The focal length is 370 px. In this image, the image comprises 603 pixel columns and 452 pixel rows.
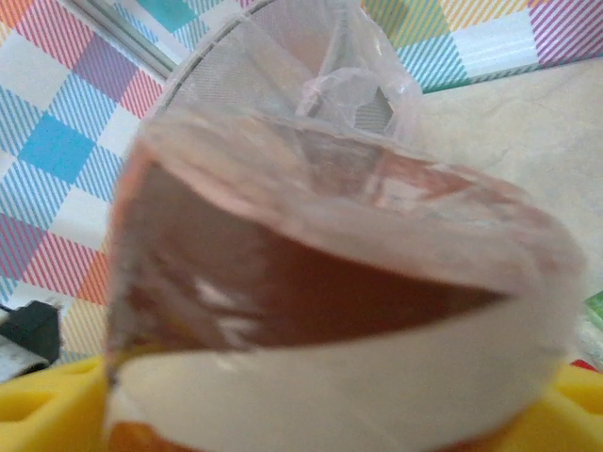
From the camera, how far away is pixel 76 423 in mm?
69

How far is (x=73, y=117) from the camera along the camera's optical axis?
62.9 centimetres

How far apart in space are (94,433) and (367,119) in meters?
0.273

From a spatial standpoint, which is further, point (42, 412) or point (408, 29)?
point (408, 29)

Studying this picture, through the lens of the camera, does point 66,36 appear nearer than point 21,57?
No

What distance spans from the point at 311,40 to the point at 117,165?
0.471 meters

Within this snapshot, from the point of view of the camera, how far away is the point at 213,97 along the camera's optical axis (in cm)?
45.2

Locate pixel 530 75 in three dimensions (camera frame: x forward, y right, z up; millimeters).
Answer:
(472, 301, 195)

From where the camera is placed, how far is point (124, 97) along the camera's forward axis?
27.29 inches

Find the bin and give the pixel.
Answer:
(283, 56)

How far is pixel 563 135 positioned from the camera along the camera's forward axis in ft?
1.359

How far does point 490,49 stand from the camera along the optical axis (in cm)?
48.3

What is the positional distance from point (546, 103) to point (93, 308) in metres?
0.767

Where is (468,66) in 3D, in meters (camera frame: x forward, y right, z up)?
(0.518, 0.242, 0.227)

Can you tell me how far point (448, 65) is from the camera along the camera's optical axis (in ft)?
1.730

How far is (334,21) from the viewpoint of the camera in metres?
0.274

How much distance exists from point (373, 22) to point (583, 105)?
28.1 cm

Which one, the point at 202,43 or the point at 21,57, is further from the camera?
the point at 21,57
